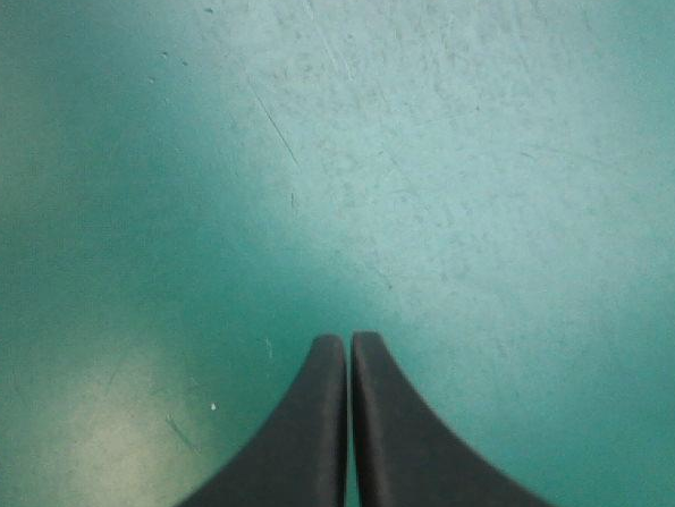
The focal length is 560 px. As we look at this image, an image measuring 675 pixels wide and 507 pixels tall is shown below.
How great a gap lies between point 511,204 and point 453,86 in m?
0.06

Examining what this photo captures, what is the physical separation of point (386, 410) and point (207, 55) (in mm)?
214

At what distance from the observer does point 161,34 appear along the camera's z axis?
250 mm

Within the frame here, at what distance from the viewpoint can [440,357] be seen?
0.847ft

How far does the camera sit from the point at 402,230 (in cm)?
25.8

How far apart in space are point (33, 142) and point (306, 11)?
13.4 centimetres

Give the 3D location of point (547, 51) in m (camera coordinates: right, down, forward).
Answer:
(0.098, -0.095, 0.261)

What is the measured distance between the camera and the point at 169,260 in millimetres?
247

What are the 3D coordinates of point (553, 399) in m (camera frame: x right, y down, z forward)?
(0.097, 0.066, 0.258)

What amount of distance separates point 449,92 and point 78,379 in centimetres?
20.7

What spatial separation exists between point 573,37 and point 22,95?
250mm

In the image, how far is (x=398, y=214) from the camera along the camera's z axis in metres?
0.26

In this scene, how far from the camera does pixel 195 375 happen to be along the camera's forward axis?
0.25 meters

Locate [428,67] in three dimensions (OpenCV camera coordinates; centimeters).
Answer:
(4.2, -8.7, 25.9)

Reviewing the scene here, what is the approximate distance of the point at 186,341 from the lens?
0.810 ft

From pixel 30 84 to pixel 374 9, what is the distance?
15.7 cm

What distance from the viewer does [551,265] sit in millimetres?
261

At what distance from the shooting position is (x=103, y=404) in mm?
244
